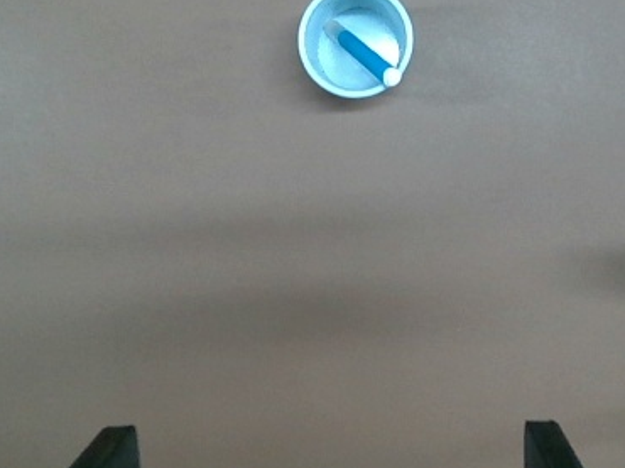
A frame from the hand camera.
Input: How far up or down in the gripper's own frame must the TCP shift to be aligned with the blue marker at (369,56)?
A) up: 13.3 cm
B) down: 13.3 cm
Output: A) up: 13.3 cm
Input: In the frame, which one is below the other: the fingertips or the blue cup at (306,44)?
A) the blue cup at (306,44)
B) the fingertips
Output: B) the fingertips
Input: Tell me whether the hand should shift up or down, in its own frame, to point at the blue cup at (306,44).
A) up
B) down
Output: A) up
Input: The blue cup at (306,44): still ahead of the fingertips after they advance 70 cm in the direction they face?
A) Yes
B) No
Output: B) No
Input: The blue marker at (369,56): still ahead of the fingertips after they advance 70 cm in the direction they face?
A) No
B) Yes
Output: A) No
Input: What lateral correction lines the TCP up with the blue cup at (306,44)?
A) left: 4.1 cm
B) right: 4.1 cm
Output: A) left: 4.1 cm
